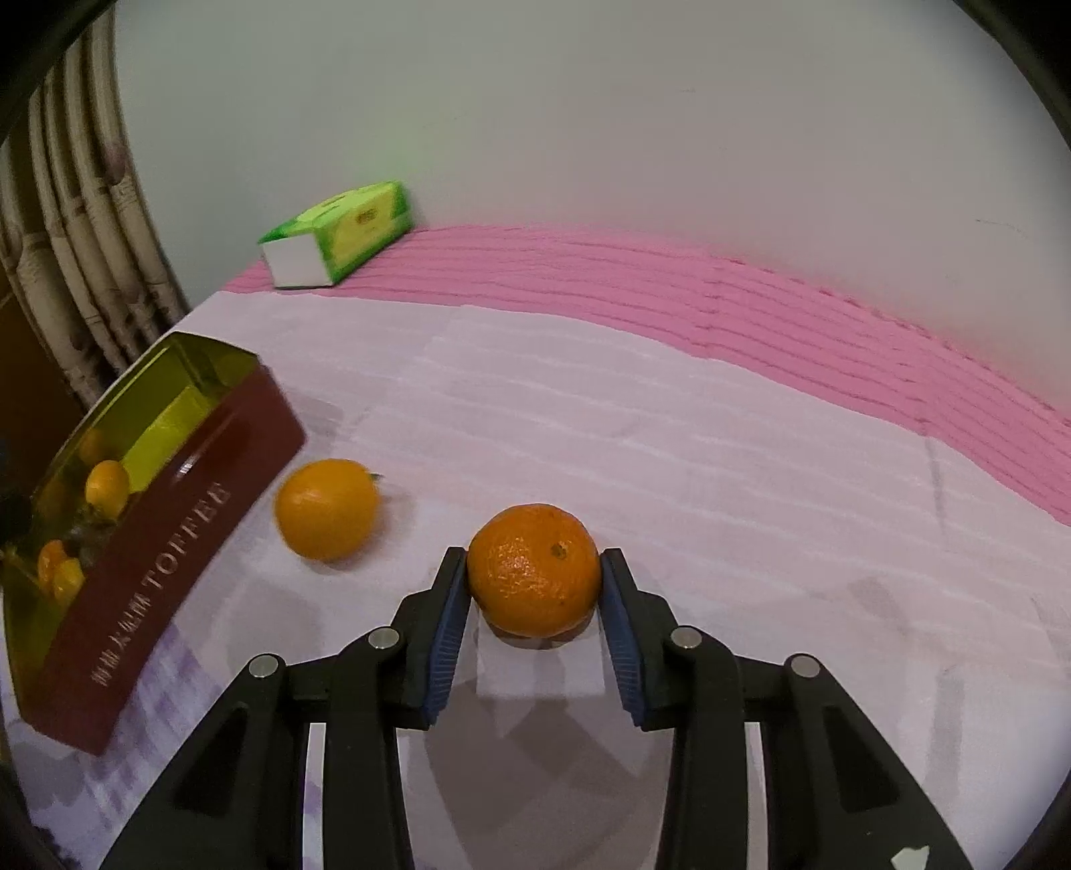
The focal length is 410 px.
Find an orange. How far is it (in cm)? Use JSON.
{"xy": [533, 560], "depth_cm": 10.3}
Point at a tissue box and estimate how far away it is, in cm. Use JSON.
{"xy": [328, 239], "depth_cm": 29.2}
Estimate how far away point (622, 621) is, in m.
0.087
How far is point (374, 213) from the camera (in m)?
0.332
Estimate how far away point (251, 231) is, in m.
0.488
